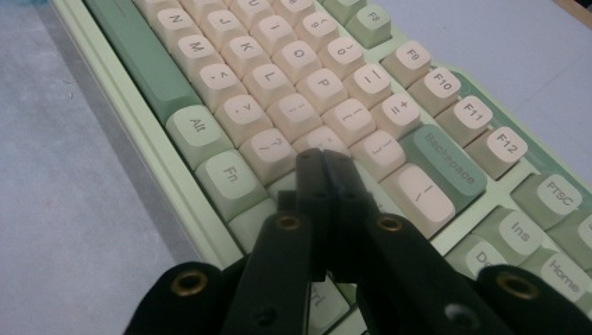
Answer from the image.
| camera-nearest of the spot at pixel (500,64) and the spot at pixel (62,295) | spot at pixel (62,295) |
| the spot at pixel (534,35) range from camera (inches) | 10 |
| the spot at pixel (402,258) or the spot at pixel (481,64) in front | spot at pixel (402,258) |
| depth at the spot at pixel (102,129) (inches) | 5 |
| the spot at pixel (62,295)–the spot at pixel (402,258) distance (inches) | 4 |
